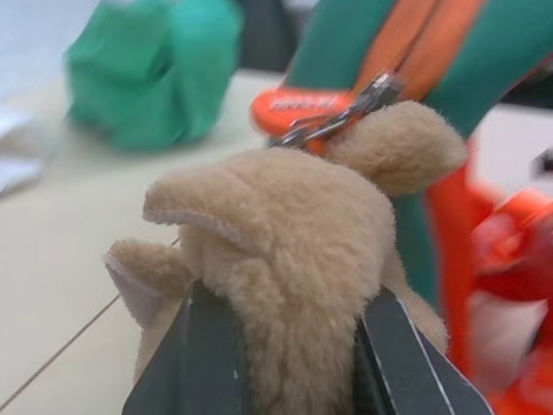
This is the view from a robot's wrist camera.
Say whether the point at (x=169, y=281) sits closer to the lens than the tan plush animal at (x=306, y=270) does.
no
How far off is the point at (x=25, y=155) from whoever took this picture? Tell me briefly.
Somewhere near 534 millimetres.
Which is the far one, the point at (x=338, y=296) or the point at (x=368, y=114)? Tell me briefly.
It would be the point at (x=368, y=114).
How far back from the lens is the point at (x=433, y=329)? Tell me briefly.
The camera is 97 millimetres from the point at (x=433, y=329).
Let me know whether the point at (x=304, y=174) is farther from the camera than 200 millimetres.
no
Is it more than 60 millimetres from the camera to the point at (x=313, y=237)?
yes
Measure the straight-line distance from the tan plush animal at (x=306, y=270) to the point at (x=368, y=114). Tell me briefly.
approx 56 millimetres
